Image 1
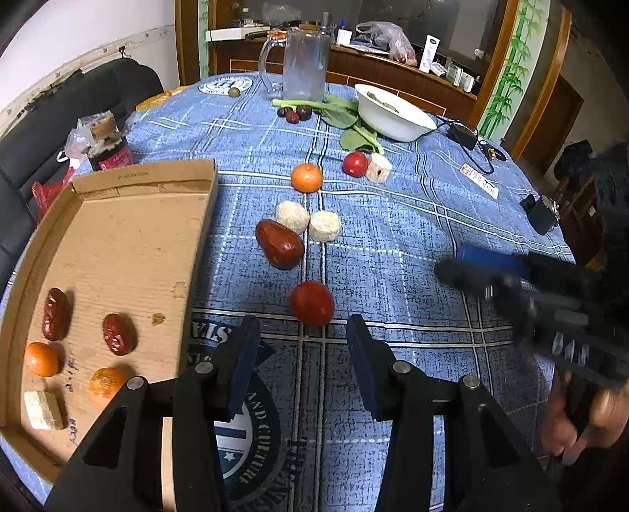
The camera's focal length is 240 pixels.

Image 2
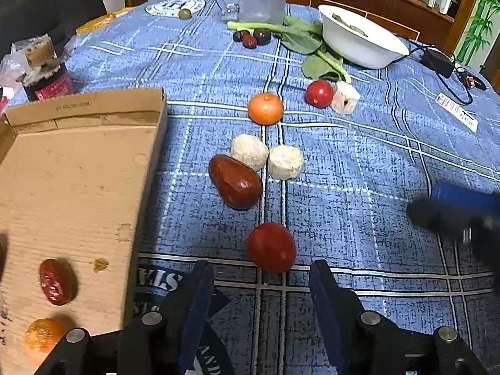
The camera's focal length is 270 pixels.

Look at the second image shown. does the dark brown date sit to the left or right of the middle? left
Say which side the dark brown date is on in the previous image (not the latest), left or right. left
